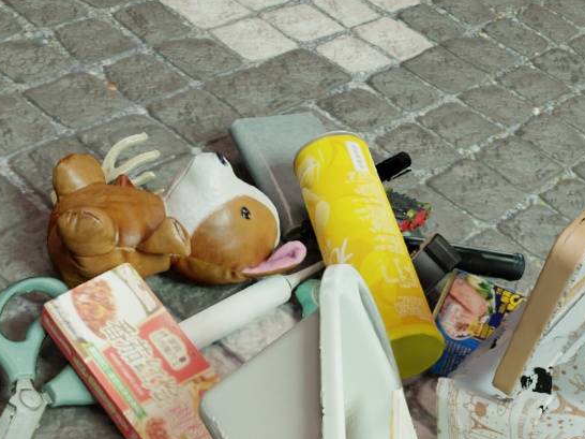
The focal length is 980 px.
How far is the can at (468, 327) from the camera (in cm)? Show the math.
Edges: (511, 289), (430, 373)
Physical size across the line of sight ≈ 9.8 cm
Size in pixels = √((511 - 430)² + (373 - 289)²) = 117 px
Distance = focal length × physical size / size in pixels = 980 × 9.8 / 117 = 82.1 cm
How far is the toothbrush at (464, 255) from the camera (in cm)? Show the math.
Edges: (292, 227), (524, 271)
Physical size across the line of sight ≈ 21.6 cm
Size in pixels = √((524 - 292)² + (271 - 227)²) = 236 px
Distance = focal length × physical size / size in pixels = 980 × 21.6 / 236 = 89.7 cm
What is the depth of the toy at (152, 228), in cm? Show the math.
Edges: (47, 243), (309, 243)
Physical size across the line of sight ≈ 21.3 cm
Size in pixels = 309 - 47 = 262 px
Distance = focal length × physical size / size in pixels = 980 × 21.3 / 262 = 79.7 cm
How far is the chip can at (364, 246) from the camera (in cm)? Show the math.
Edges: (319, 137), (411, 378)
Physical size across the line of sight ≈ 21.0 cm
Size in pixels = √((411 - 319)² + (378 - 137)²) = 258 px
Distance = focal length × physical size / size in pixels = 980 × 21.0 / 258 = 79.8 cm
